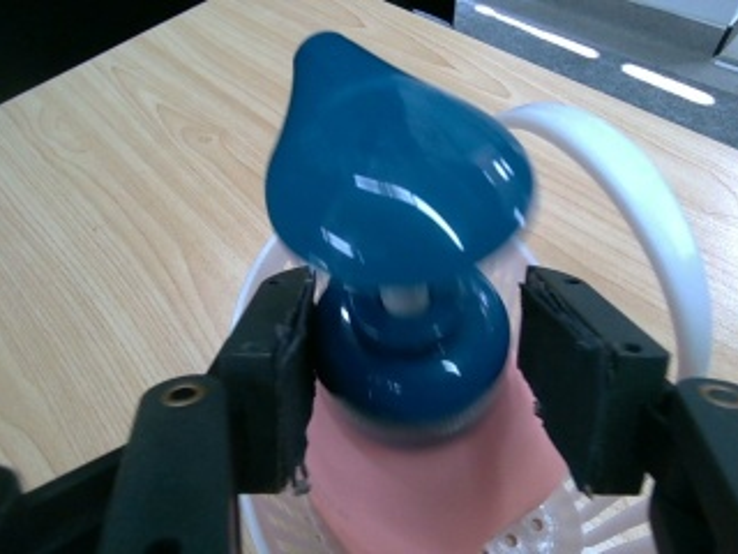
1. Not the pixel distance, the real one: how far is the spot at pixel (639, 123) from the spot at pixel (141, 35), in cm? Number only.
39.4
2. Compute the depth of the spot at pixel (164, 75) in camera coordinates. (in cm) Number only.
38.7
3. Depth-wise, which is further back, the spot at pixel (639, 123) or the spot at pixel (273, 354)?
spot at pixel (639, 123)
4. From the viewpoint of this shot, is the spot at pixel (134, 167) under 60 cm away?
yep
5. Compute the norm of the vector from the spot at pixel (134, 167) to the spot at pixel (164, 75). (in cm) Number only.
10.3
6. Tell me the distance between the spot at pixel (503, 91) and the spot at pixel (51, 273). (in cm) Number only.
30.1
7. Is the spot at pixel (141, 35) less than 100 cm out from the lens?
yep
